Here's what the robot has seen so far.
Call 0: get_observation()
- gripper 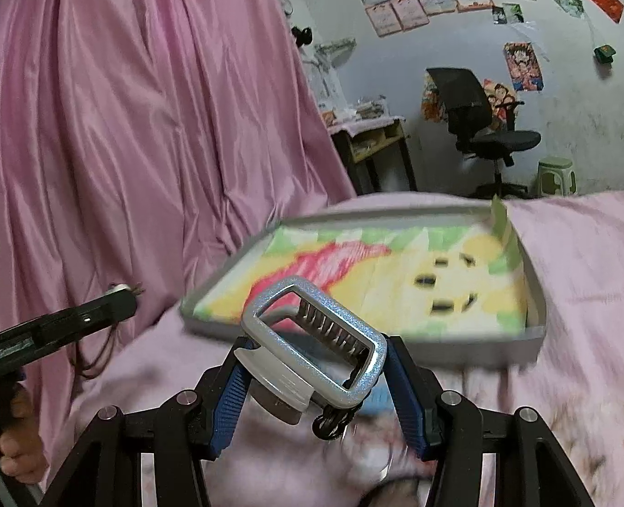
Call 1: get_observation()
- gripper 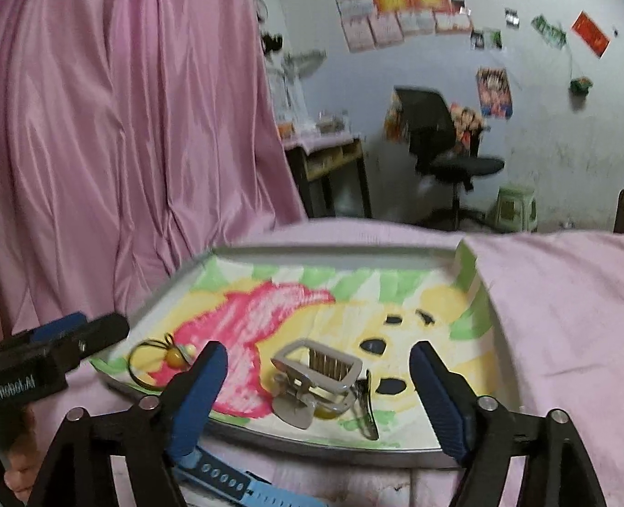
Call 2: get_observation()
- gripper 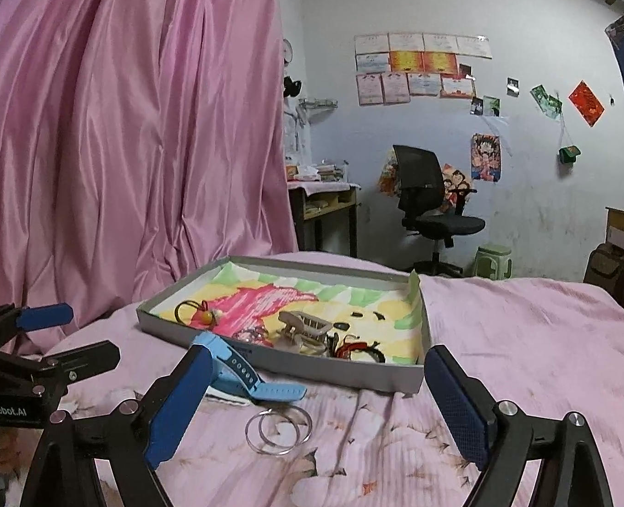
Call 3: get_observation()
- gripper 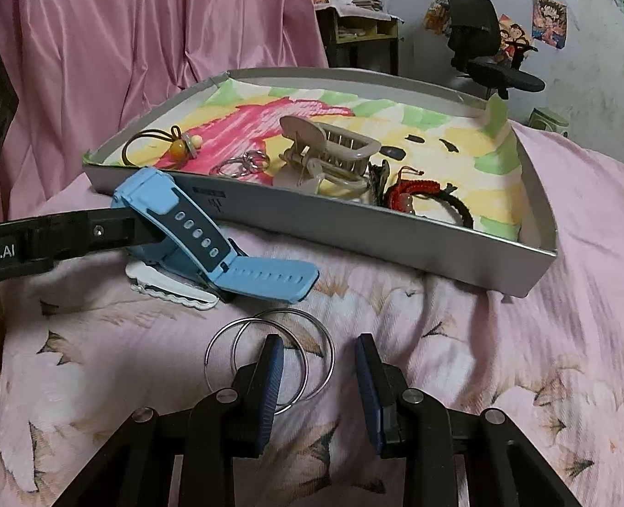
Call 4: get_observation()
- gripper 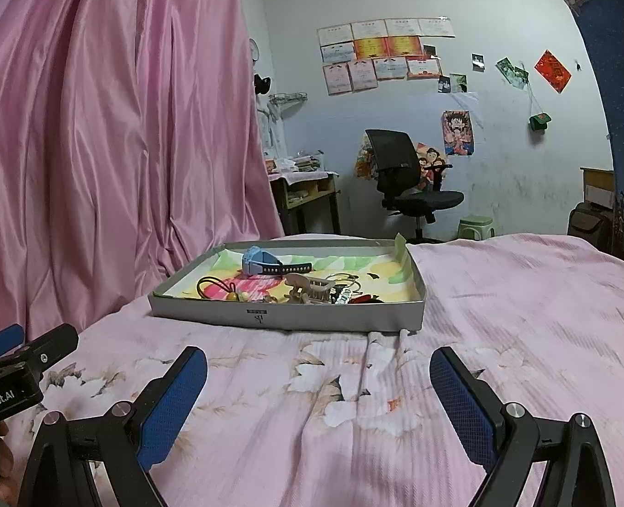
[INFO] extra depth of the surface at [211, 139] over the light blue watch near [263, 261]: 653 millimeters
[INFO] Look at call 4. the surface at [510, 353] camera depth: 202 millimeters
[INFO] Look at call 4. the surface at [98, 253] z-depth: 454 millimeters
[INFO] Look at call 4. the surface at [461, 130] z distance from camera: 1822 millimeters
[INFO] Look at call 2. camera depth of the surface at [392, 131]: 1980 millimeters
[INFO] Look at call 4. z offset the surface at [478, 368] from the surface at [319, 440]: 47 millimeters
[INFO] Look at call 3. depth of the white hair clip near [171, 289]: 125 millimeters
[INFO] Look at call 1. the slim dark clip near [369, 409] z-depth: 164 millimeters
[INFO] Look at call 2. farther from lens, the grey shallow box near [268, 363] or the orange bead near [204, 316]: the orange bead
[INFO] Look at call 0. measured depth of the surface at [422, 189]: 2015 millimeters
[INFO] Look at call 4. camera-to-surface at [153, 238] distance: 890 millimeters
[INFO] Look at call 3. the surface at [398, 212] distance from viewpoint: 112 millimeters
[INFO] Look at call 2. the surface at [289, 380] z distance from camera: 255 millimeters
